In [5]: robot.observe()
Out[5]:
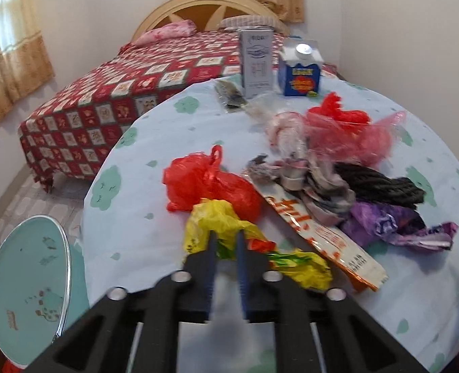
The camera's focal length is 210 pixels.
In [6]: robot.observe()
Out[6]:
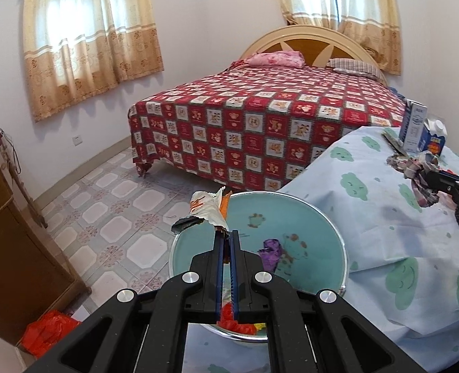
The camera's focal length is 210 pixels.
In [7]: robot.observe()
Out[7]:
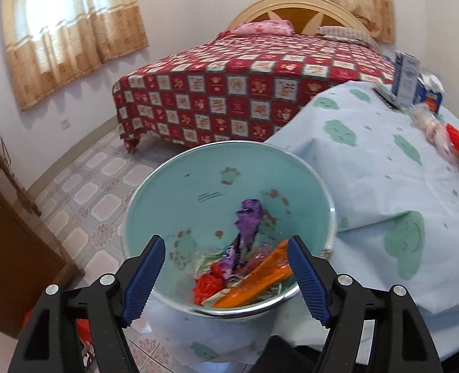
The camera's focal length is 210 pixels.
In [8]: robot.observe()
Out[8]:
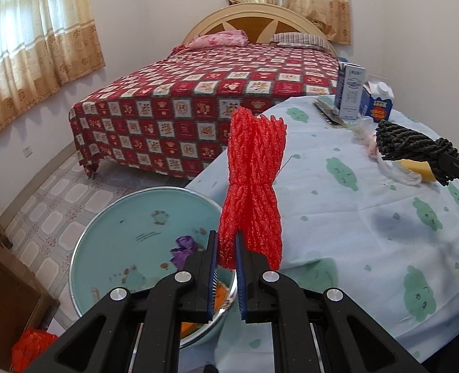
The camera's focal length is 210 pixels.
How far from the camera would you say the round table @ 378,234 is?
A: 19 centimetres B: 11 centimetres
A
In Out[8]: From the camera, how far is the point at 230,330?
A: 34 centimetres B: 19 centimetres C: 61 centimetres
B
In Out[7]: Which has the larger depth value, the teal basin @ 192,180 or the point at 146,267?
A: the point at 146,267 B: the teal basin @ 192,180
B
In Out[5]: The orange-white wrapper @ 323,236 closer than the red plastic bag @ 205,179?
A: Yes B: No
A
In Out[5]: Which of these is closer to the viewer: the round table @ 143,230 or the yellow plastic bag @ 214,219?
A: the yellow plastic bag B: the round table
A
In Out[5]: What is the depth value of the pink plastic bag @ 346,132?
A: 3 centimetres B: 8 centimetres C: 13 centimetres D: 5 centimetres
C
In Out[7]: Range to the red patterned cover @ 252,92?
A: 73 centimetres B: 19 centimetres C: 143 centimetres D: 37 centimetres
A
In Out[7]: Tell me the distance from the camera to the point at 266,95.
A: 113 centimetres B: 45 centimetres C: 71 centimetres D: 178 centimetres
C
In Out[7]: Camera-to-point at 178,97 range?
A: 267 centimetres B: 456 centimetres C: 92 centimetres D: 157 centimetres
C
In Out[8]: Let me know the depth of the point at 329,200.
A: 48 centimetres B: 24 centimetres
B
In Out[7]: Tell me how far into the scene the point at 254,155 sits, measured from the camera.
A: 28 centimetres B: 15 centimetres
A
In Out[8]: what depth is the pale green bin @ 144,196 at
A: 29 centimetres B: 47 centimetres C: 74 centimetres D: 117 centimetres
A
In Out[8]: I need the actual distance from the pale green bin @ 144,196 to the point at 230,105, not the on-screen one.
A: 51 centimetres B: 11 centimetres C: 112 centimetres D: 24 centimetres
A
